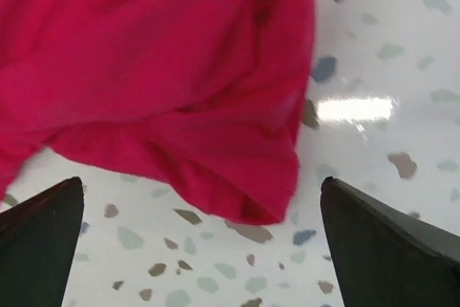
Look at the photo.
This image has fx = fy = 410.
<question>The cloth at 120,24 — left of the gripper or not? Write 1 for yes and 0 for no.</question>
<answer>1</answer>
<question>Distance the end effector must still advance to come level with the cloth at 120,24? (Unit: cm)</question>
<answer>6.6 cm.</answer>
